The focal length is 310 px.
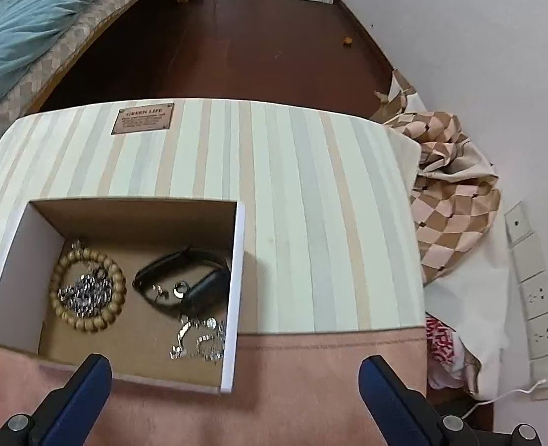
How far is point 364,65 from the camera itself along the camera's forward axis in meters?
1.340

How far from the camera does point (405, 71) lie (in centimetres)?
111.9

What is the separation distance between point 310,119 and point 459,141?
60.0 cm

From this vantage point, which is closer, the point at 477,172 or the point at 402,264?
the point at 402,264

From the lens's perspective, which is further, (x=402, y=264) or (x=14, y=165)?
(x=14, y=165)

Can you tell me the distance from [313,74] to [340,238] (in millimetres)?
1167

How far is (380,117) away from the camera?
789 mm

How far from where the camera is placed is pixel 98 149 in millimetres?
309

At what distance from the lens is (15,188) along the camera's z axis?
27.4 centimetres

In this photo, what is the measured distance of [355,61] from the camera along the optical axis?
1.353m

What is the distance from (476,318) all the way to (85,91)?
1.566m

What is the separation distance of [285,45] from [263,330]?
1.498 m

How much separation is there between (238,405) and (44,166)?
1.131 feet

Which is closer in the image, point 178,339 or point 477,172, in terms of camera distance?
point 178,339

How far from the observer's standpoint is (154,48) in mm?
1286

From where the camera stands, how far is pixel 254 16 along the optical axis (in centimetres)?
157.1

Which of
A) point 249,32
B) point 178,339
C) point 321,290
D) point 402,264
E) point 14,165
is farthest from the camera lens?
point 249,32

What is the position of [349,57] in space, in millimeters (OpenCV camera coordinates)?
(404, -850, 1366)

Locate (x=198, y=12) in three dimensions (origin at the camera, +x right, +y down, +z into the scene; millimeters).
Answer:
(-415, -1377, 1582)

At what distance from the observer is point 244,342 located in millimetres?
221

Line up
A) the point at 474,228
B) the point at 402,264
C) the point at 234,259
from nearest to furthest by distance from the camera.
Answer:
the point at 234,259 < the point at 402,264 < the point at 474,228

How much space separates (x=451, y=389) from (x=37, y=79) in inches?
47.33

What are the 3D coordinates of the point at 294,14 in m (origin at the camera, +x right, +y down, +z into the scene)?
(0.178, -1.365, 1.646)
